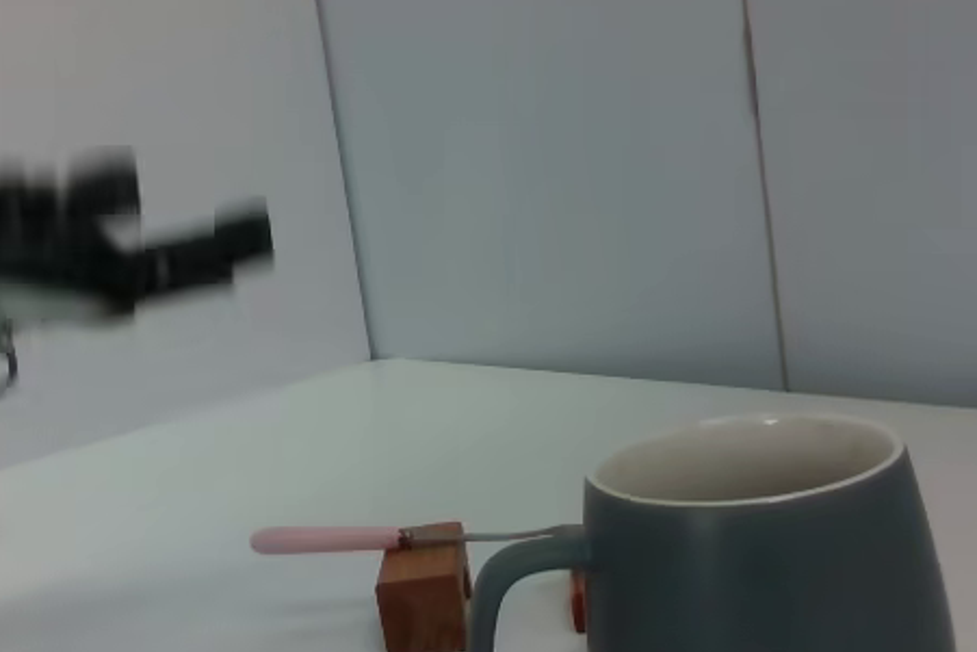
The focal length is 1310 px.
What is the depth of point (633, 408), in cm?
77.2
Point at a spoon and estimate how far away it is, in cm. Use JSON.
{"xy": [386, 538], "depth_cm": 49.9}
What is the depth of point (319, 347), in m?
1.031
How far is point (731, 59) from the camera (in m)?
0.741
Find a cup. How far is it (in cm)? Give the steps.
Pixel: (776, 616)
Edge pixels: (468, 650), (949, 613)
Size in the image = √((949 - 468)² + (650 - 613)²) = 482 px
Real size ≈ 12.0 cm
Distance from the camera = focal length · real size / size in the image = 1310 · 12.0 / 482 = 32.6 cm
